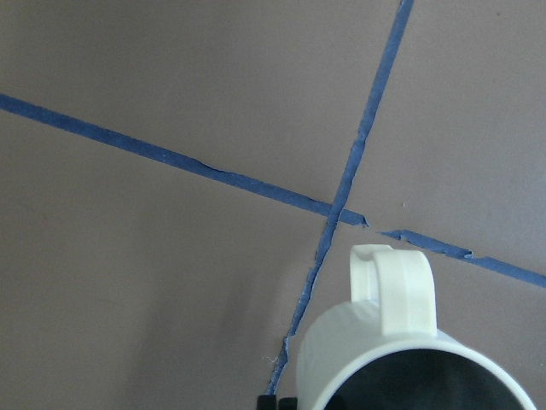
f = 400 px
**Question:** is the point at (x=274, y=363) nearer to camera compared to the point at (x=423, y=315)
**Answer:** no

**Question:** Range to the point at (x=37, y=215)? Round it.
**Answer:** 27 centimetres

**Question:** please estimate depth for the point at (x=479, y=174)
Round it.
**Answer:** 32 centimetres

**Question:** I'd like the distance from the camera to the point at (x=494, y=362). Round it.
**Answer:** 34 centimetres

**Question:** How far does the camera sit from the point at (x=129, y=84)? Round it.
**Answer:** 27 centimetres

